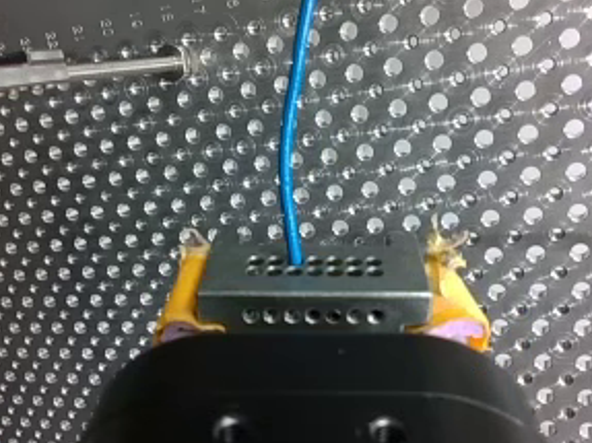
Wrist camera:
> Identify the one closer to the camera: the spot at (572, 93) or the spot at (269, 97).
spot at (572, 93)
> Depth of the spot at (444, 116) from the viewer (millimetres)? Digits only.
302
> What's the camera depth reading for the spot at (498, 221) (millimetres)? Digits only.
307
> Say the depth of the spot at (510, 38). Give it in millimetres. Digits only.
282
> Distance, the spot at (510, 38) to the spot at (269, 97) (millimetres)? Digits only.
124
